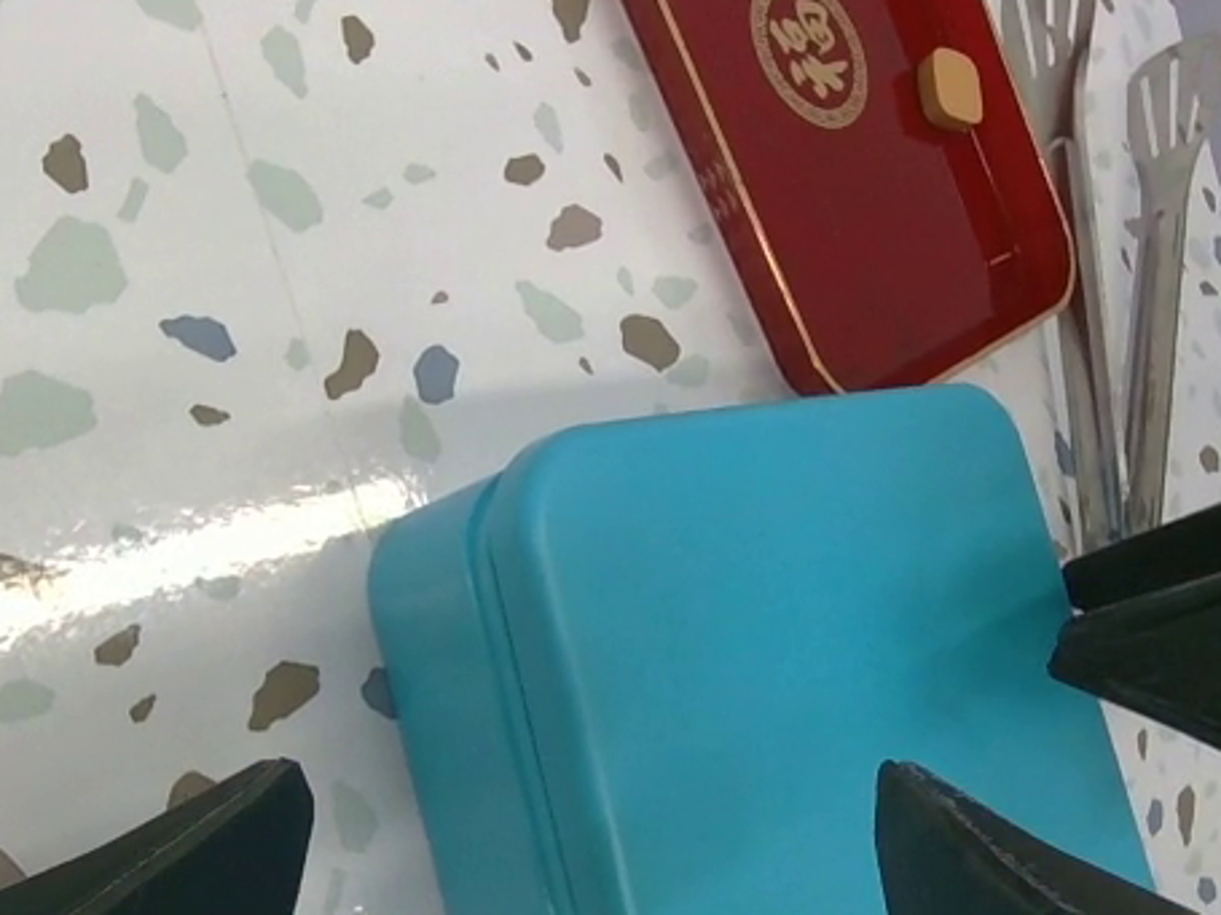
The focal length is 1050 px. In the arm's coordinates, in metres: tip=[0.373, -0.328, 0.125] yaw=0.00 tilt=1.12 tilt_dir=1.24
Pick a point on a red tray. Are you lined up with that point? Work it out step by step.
Red tray: pixel (843, 202)
Where the gripper would land, going straight down: (332, 790)
Error right in the picture ≈ 0.165 m
Error up in the picture ≈ 0.201 m
Picture right, in the arm's axes = (cos(yaw), sin(yaw)) = (cos(0.00), sin(0.00)) = (1.000, 0.000)
Picture up, in the arm's axes = (-sin(yaw), cos(yaw)) = (0.000, 1.000)
Move = error right × picture right + error up × picture up = 0.165 × (1.000, 0.000) + 0.201 × (0.000, 1.000) = (0.165, 0.201) m
Target = tip + move = (0.373, -0.328) + (0.165, 0.201) = (0.538, -0.127) m
Length of the move = √(0.165² + 0.201²) = 0.260 m
Lined up (within 0.02 m)? 0.260 ≥ 0.02, so no
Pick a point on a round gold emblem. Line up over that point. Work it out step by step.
Round gold emblem: pixel (809, 12)
Where the gripper would land, going straight down: (332, 790)
Error right in the picture ≈ 0.149 m
Error up in the picture ≈ 0.267 m
Picture right, in the arm's axes = (cos(yaw), sin(yaw)) = (cos(0.00), sin(0.00)) = (1.000, 0.000)
Picture up, in the arm's axes = (-sin(yaw), cos(yaw)) = (0.000, 1.000)
Move = error right × picture right + error up × picture up = 0.149 × (1.000, 0.000) + 0.267 × (0.000, 1.000) = (0.149, 0.267) m
Target = tip + move = (0.373, -0.328) + (0.149, 0.267) = (0.522, -0.061) m
Length of the move = √(0.149² + 0.267²) = 0.306 m
Lined up before moving (within 0.02 m)? 0.306 ≥ 0.02, so no
